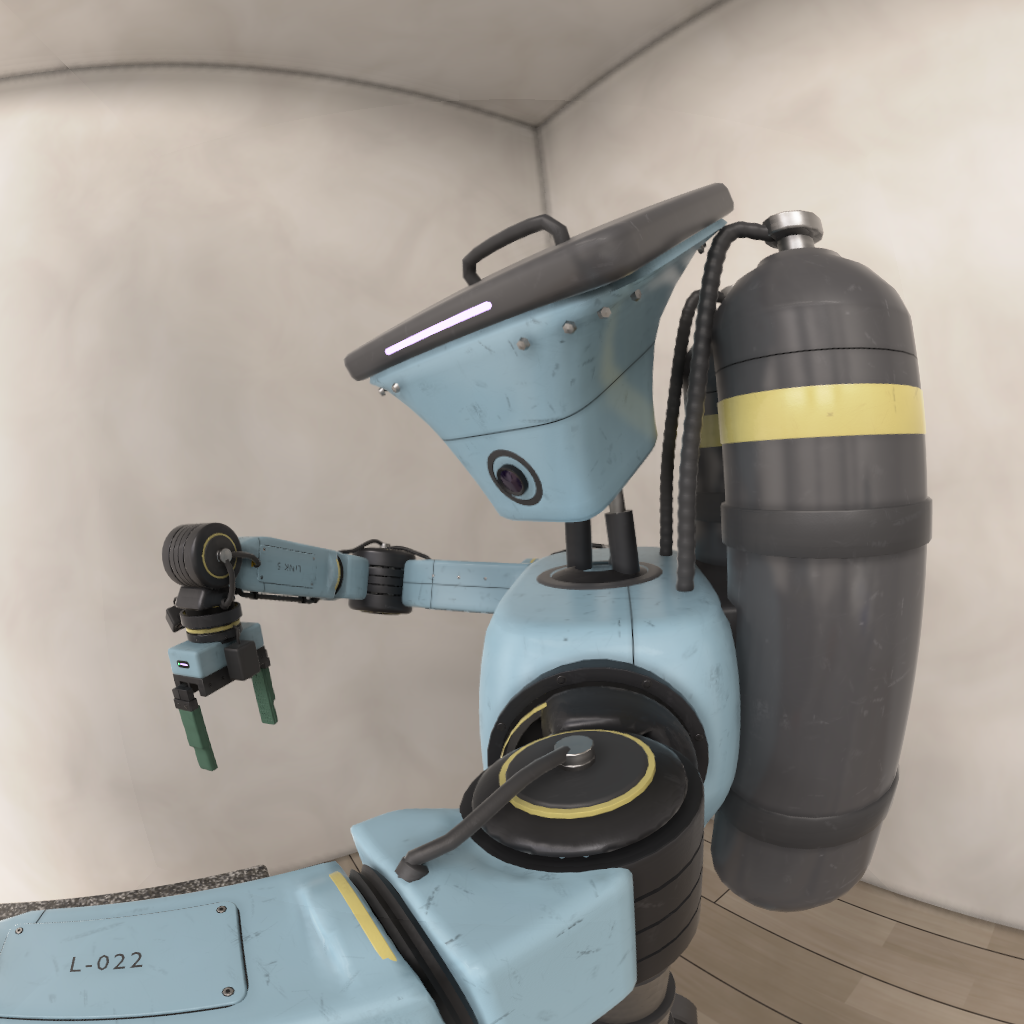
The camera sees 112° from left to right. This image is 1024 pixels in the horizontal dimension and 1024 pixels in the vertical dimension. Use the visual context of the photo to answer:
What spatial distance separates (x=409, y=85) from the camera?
1650 mm

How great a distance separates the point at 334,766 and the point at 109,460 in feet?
4.144

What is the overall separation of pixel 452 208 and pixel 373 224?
0.358m

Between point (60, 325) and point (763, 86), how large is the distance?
7.566ft

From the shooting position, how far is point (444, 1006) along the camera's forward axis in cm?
10.6

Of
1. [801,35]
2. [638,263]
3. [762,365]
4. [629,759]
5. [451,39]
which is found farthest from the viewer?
[451,39]

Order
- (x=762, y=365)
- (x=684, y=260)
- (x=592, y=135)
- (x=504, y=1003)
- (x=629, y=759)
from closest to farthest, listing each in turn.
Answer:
(x=504, y=1003)
(x=629, y=759)
(x=762, y=365)
(x=684, y=260)
(x=592, y=135)

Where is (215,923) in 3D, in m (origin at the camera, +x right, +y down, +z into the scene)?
(-0.102, 0.141, 0.120)

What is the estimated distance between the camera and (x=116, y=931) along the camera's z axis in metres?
0.104

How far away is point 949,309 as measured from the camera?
0.909 metres

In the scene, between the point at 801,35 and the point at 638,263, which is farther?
the point at 801,35

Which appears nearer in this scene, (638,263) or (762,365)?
(638,263)

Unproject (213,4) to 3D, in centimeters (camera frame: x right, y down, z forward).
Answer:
(-97.9, -166.5, 93.4)

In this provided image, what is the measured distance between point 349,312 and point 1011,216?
1.988 metres

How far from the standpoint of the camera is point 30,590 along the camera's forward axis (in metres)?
1.084

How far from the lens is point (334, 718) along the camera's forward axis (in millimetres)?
1648

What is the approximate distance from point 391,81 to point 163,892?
256.1cm

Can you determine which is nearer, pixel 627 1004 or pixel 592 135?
pixel 627 1004

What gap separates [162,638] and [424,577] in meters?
1.186

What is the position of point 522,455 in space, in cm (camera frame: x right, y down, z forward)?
(0.7, -3.6, 33.4)

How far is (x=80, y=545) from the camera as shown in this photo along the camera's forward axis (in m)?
1.184

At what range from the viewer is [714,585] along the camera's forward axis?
1.210ft

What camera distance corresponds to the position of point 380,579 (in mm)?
700
